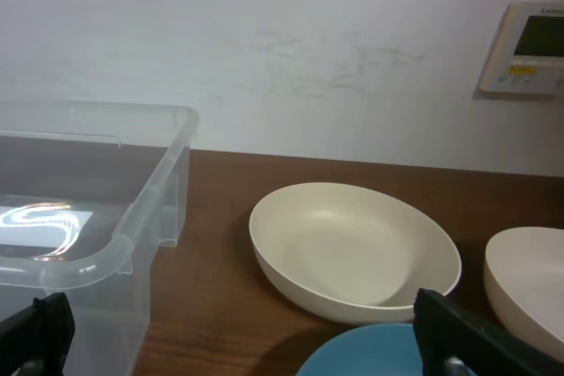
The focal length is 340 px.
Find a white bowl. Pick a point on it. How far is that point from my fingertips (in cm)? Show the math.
Where the fingertips would meet: at (234, 311), depth ~ 9.5 cm
White bowl: at (350, 249), depth ~ 39.0 cm
Ahead = object depth - fingertip depth = 39.0 - 9.5 = 29.5 cm
Right of the fingertips ~ 13.3 cm
Down from the fingertips ~ 3.7 cm
Straight-line distance = sqrt(ahead**2 + right**2 + down**2) = sqrt(29.5**2 + 13.3**2 + 3.7**2) = 32.6 cm
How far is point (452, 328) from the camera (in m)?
0.074
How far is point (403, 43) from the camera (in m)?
0.522
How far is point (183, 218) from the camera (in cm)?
40.9
